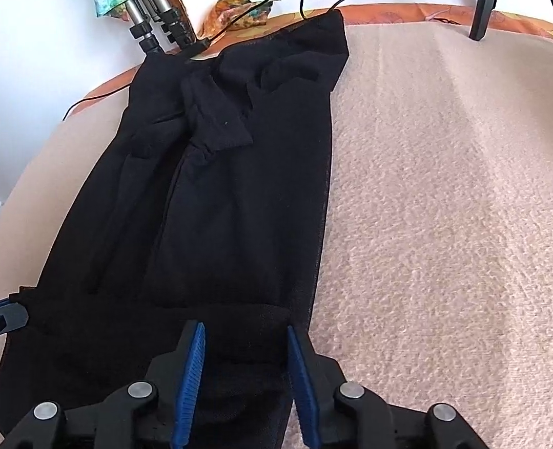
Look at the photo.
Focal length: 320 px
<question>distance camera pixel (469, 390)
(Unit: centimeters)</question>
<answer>9.5 cm.</answer>
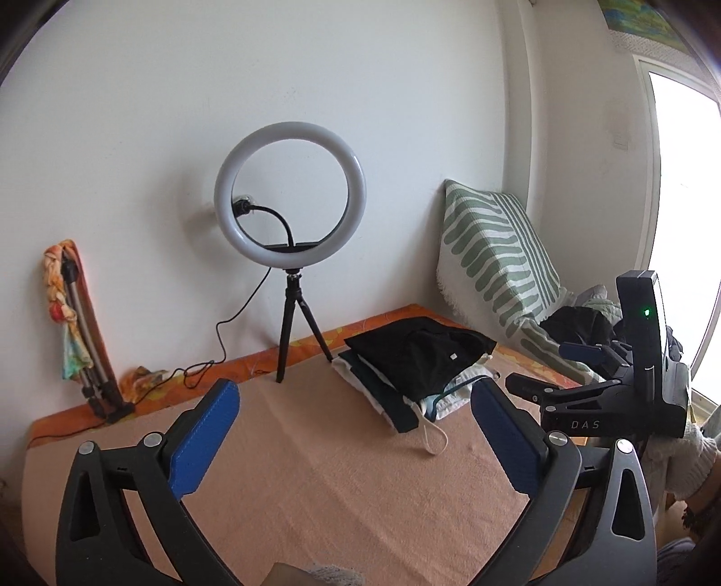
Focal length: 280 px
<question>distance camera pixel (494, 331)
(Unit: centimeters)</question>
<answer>79.4 cm.</answer>
